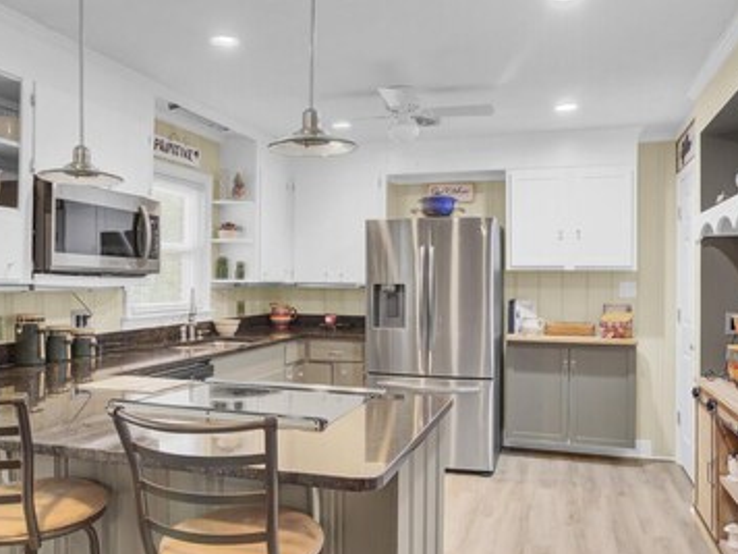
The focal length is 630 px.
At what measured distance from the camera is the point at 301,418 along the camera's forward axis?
192 centimetres

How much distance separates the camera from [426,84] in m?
3.79

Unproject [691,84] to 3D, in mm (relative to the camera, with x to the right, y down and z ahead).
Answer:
(1881, -1123, 3692)

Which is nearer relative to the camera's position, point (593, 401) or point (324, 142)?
point (324, 142)

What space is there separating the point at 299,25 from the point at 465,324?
7.93 feet

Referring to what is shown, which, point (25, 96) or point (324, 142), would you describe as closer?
point (324, 142)

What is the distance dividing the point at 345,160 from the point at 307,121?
300 cm

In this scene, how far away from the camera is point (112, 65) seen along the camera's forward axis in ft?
11.0

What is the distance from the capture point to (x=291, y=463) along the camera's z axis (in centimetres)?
148

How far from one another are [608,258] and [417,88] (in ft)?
6.80

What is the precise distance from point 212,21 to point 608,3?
1.75 meters

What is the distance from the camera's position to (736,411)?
2564mm

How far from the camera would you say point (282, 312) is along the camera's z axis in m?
5.55

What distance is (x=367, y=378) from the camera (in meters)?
4.79

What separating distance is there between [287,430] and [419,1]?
6.18 feet

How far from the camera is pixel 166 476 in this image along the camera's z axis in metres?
1.85

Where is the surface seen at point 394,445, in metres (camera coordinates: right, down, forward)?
(0.07, 0.44, 1.63)

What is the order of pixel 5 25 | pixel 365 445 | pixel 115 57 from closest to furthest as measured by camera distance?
pixel 365 445 → pixel 5 25 → pixel 115 57

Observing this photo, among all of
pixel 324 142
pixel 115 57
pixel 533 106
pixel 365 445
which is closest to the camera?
pixel 365 445

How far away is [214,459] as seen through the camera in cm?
135

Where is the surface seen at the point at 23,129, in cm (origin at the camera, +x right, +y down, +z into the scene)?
(-152, -65, 279)

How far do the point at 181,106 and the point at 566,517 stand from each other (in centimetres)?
346

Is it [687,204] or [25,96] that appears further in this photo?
[687,204]
